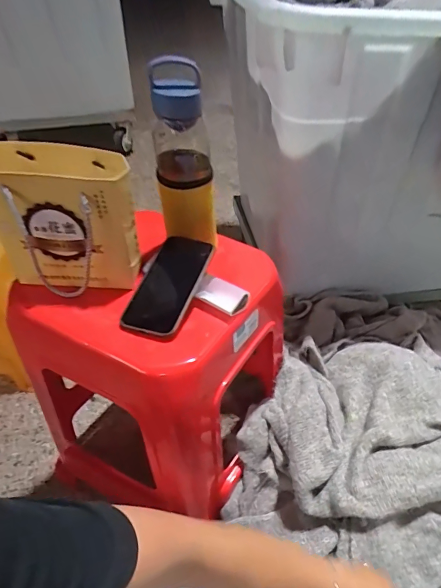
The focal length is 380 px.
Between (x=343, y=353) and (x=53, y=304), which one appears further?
(x=343, y=353)

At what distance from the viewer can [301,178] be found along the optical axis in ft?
2.561

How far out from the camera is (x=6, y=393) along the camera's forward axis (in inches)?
38.55

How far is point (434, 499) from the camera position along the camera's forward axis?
1.621ft

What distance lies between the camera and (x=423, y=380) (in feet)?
2.159

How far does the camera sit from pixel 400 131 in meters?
0.704

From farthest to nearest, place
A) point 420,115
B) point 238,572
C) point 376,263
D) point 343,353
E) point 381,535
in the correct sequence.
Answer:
point 376,263 → point 343,353 → point 420,115 → point 381,535 → point 238,572

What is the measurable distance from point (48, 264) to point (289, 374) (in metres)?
0.434

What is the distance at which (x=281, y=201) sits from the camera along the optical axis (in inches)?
34.53

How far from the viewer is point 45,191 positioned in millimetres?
467

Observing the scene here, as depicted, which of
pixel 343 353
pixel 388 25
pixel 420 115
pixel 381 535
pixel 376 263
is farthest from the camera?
pixel 376 263

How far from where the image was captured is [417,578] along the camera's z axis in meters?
0.472

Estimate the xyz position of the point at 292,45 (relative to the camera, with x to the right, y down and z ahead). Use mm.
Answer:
(109, -336, 611)

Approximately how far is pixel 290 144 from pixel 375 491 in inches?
24.31

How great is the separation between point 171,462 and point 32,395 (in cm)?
45.4

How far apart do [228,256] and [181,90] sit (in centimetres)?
22.3

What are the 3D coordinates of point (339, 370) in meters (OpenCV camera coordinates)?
(0.255, 0.167, 0.755)

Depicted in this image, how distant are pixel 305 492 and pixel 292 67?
0.646 meters

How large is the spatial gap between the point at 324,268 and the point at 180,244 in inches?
18.25

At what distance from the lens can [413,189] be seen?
77.6cm

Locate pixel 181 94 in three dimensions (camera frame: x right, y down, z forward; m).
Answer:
(-0.038, -0.217, 0.502)

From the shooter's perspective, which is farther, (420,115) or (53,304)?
(420,115)
